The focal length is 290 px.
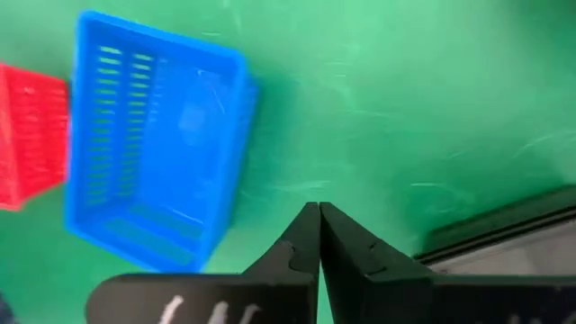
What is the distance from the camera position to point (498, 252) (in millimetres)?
137

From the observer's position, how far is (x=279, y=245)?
0.071m

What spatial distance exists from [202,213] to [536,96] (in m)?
0.238

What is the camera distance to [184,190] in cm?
24.0

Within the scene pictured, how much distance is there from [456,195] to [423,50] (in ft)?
0.304

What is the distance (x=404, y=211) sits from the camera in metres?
0.196

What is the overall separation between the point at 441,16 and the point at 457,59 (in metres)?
0.027

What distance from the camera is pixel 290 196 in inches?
8.55

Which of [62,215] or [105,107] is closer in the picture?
[105,107]

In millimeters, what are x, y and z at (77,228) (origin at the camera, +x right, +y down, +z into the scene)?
(-155, 47, 212)

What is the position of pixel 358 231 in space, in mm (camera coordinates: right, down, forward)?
(19, 18, 79)

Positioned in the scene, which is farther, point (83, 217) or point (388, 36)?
point (83, 217)

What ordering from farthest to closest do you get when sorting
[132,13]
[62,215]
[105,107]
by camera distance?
[62,215]
[132,13]
[105,107]

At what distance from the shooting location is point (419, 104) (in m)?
0.182

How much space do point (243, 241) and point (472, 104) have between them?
187 millimetres

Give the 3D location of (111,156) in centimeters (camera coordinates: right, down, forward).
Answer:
(-13.8, -0.6, 22.4)

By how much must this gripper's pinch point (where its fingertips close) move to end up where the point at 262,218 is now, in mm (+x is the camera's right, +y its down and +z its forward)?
(-32, 23, 118)

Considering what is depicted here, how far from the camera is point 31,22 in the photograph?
0.254m

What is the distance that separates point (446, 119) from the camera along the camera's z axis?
179mm

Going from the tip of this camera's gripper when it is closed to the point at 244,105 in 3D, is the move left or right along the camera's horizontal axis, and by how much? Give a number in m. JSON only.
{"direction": "left", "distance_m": 0.038}

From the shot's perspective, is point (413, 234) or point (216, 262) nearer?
point (413, 234)

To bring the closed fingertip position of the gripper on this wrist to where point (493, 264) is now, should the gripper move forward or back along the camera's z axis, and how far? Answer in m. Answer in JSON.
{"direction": "forward", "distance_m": 0.033}

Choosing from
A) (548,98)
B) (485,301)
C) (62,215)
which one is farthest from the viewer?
(62,215)

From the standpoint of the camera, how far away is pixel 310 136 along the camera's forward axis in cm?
20.4

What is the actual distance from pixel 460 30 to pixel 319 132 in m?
0.103

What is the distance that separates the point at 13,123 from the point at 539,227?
33.0 centimetres

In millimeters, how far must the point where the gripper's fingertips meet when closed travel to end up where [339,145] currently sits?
99
